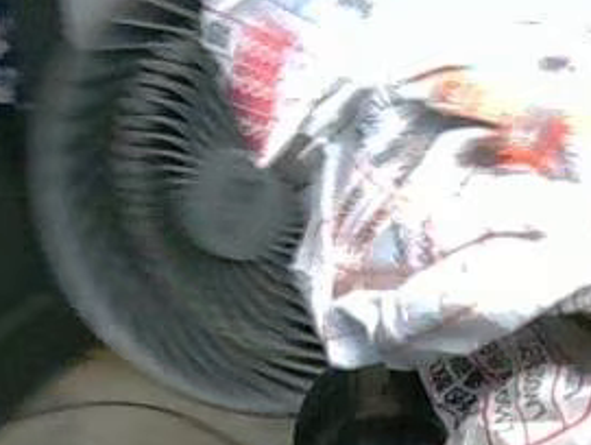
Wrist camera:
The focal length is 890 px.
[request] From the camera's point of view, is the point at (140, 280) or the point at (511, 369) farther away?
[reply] point at (140, 280)
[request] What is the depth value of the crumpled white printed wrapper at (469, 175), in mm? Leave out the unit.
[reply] 73
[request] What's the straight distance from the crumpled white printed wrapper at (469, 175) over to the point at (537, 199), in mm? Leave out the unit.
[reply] 7
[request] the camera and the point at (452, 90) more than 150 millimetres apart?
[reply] No.
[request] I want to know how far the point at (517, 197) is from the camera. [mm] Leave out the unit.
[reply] 68
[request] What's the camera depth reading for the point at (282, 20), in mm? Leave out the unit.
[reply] 112
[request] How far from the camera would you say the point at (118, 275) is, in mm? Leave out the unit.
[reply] 534
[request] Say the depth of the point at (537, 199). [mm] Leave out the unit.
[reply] 68
